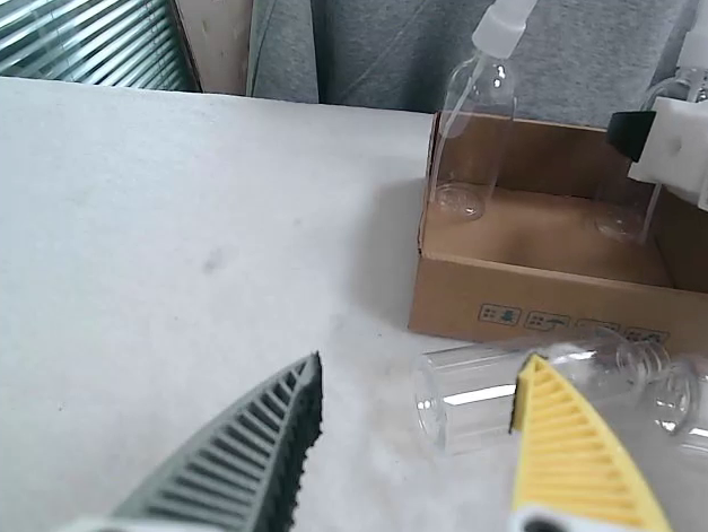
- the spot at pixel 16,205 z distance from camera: 37.9 centimetres
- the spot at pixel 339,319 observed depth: 30.0 centimetres
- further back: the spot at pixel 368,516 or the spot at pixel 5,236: the spot at pixel 5,236
